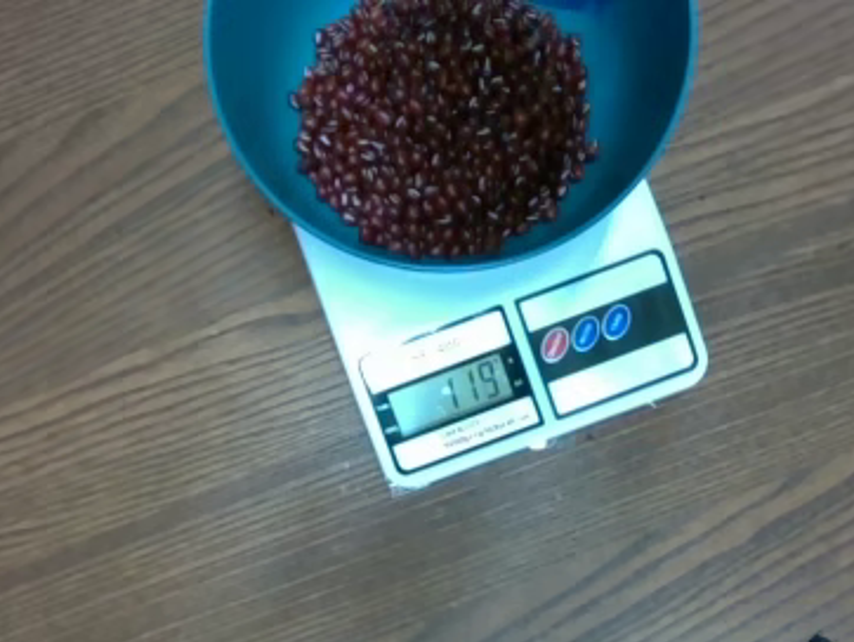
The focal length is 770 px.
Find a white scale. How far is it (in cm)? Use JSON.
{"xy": [501, 355], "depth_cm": 33.6}
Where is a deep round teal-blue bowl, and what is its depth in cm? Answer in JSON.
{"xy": [638, 34], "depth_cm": 29.1}
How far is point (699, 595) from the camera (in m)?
0.350
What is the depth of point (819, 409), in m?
0.352
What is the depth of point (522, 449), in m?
0.353
